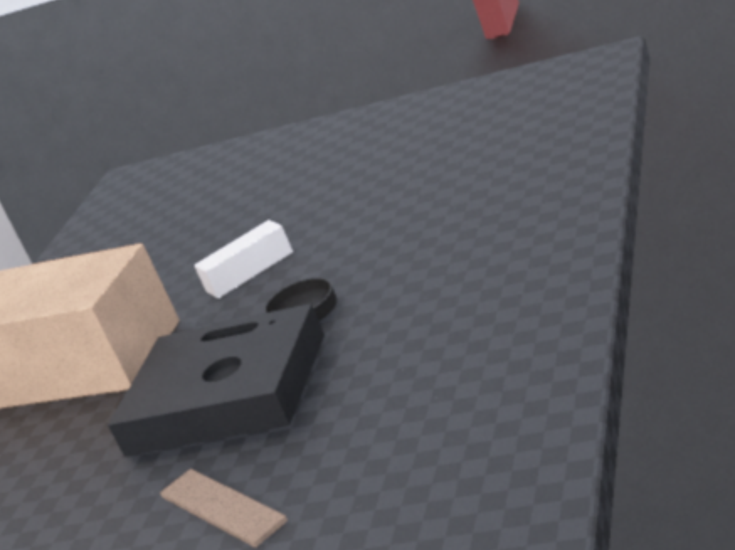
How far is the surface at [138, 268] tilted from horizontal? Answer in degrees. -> 90
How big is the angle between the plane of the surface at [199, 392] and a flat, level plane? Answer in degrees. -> 0
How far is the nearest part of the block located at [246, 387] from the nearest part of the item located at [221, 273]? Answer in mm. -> 103
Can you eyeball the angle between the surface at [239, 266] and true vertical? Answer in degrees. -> 0
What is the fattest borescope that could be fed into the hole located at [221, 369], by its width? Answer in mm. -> 33
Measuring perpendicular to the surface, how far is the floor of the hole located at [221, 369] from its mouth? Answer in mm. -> 7
